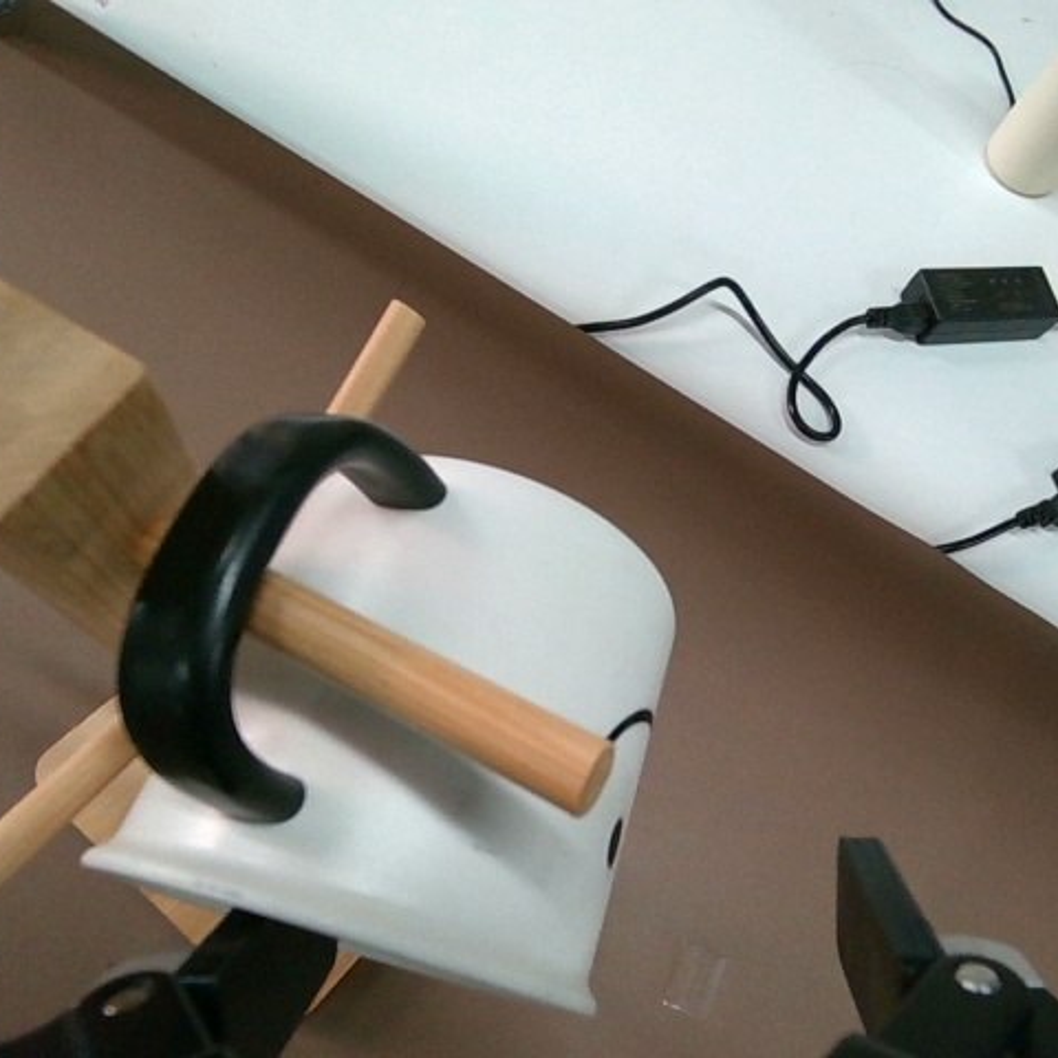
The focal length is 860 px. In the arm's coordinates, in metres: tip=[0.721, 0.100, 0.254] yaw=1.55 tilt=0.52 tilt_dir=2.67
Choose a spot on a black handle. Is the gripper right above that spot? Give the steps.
Black handle: at (199, 589)
Where the gripper would land: (590, 861)
Offset right in the image ≈ -0.058 m
Offset up in the image ≈ 0.030 m
Image right, in the arm's axes = (cos(yaw), sin(yaw)) = (cos(1.55), sin(1.55)) = (0.021, 1.000)
Image up, in the arm's axes = (-sin(yaw), cos(yaw)) = (-1.000, 0.021)
Move = offset right × image right + offset up × image up = -0.058 × (0.021, 1.000) + 0.030 × (-1.000, 0.021) = (-0.031, -0.057) m
Target = tip + move = (0.721, 0.100) + (-0.031, -0.057) = (0.690, 0.043) m
Length of the move = √((-0.031)² + (-0.057)²) = 0.065 m
Lined up (within 0.02 m)? 0.065 ≥ 0.02, so no
